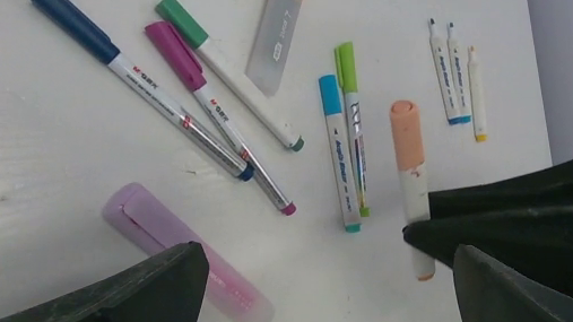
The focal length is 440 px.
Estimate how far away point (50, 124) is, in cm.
20.9
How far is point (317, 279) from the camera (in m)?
0.321
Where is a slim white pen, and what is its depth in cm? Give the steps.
Position in the image: (474, 66)
Opposite edges: (473, 46), (481, 142)
Size in the image = sqrt((481 - 473)**2 + (142 - 46)**2) = 96 px
Physical size ~ 11.3 cm
Distance = focal length * physical size / size in the image = 440 * 11.3 / 96 = 51.8 cm
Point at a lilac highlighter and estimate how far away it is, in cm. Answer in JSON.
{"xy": [137, 215], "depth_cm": 21.9}
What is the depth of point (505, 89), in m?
0.578
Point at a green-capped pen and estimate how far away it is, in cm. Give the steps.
Position in the image: (345, 51)
Opposite edges: (343, 45), (362, 216)
Size in the image = sqrt((362 - 343)**2 + (216 - 45)**2) = 172 px
Physical size ~ 13.7 cm
Distance = focal length * physical size / size in the image = 440 * 13.7 / 172 = 35.0 cm
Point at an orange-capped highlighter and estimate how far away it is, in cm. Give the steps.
Position in the image: (267, 60)
Opposite edges: (264, 12), (295, 21)
Size in the image = sqrt((295 - 264)**2 + (21 - 12)**2) = 32 px
Physical size ~ 2.1 cm
Distance = focal length * physical size / size in the image = 440 * 2.1 / 32 = 28.9 cm
